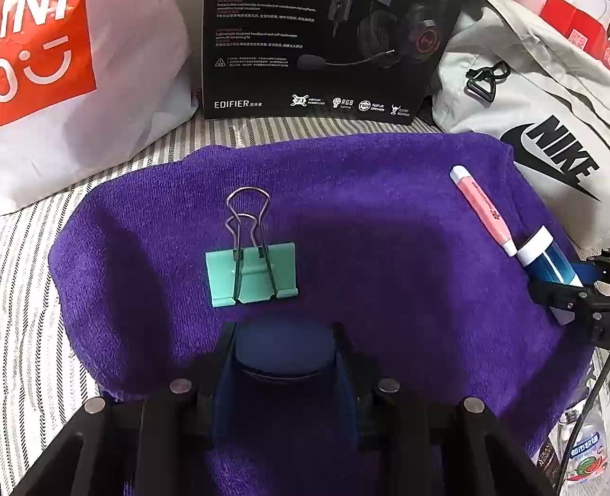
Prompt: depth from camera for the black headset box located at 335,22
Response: around 0.170 m

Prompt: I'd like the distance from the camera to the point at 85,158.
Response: around 0.141 m

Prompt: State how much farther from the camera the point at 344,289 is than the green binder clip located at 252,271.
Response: around 0.020 m

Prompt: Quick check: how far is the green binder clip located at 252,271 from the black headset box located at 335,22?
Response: around 0.191 m

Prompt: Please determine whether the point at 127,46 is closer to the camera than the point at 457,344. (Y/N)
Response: Y

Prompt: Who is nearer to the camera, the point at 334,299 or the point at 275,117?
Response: the point at 334,299

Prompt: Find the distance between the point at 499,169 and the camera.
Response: around 0.224 m

